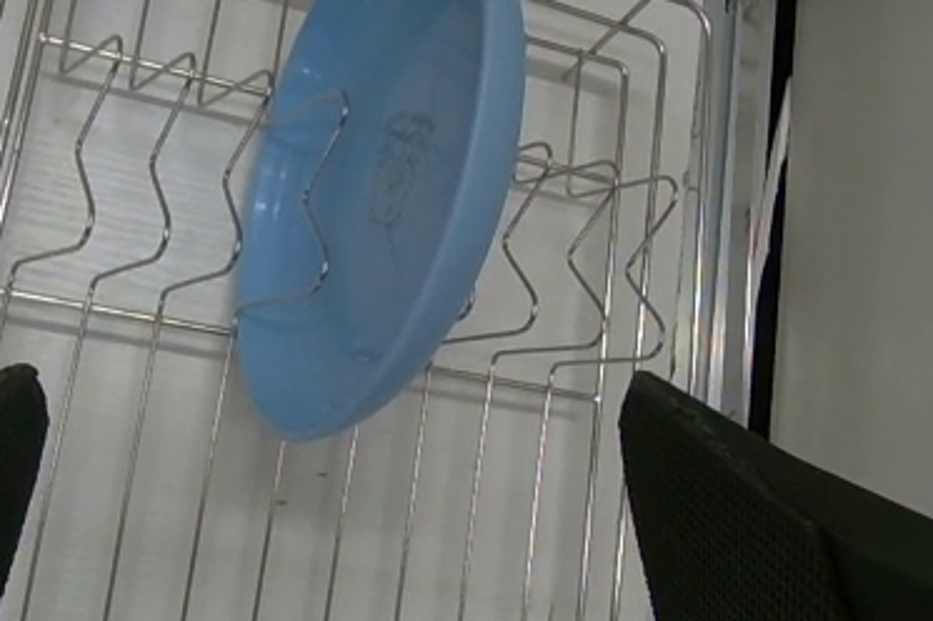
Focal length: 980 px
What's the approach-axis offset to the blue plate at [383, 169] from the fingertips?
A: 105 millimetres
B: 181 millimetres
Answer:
B: 181 millimetres
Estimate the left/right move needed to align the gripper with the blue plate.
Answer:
Right by 10 millimetres.
